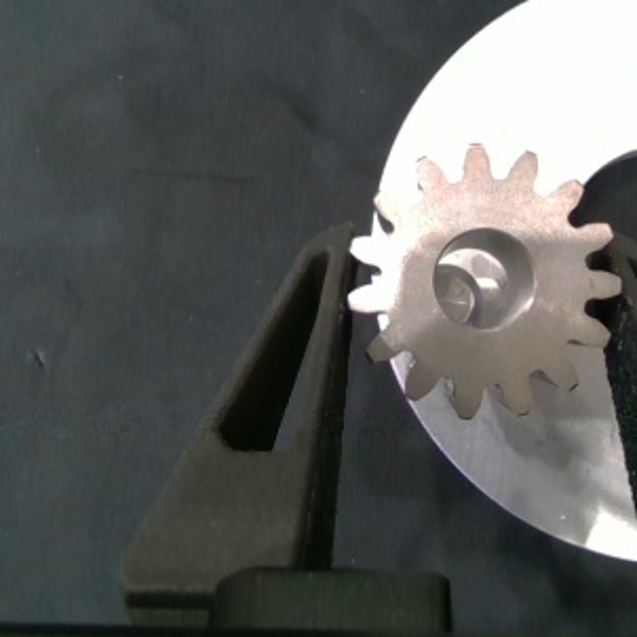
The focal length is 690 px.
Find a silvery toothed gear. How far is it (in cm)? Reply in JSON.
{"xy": [484, 287], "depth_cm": 12.0}
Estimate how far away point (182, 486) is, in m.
0.07
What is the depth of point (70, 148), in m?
0.17
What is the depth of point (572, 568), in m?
0.16
